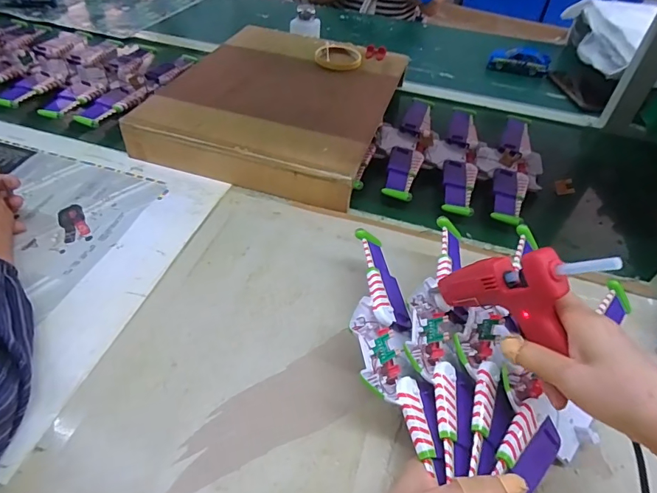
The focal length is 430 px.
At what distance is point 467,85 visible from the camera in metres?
0.927

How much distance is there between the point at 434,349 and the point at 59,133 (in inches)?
27.07

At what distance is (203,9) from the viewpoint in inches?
58.98

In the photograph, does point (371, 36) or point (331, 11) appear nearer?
point (371, 36)

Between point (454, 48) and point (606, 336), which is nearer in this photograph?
point (606, 336)

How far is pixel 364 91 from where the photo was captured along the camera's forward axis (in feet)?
2.415

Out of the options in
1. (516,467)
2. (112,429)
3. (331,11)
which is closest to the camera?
(516,467)

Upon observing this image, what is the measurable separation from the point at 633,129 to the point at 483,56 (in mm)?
405

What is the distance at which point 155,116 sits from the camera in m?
0.641

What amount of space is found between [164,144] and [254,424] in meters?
0.428

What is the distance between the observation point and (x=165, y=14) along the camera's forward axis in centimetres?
115.0

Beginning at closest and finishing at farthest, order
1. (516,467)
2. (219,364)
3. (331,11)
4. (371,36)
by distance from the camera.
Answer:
1. (516,467)
2. (219,364)
3. (371,36)
4. (331,11)

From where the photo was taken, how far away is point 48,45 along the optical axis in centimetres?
88.5

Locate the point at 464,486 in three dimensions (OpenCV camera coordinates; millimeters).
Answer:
(98, 174, 313)

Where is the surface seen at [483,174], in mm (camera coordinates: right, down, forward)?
(245, -114, 685)

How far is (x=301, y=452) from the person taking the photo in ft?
1.257

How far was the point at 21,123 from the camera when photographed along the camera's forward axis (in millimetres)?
712

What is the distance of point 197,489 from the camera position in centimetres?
36.0

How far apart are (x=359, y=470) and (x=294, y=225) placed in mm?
317

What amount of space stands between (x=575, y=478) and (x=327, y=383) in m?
0.238

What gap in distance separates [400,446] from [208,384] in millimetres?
191

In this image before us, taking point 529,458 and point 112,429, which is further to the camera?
point 112,429

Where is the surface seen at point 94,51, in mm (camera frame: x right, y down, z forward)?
(-483, -402, 891)
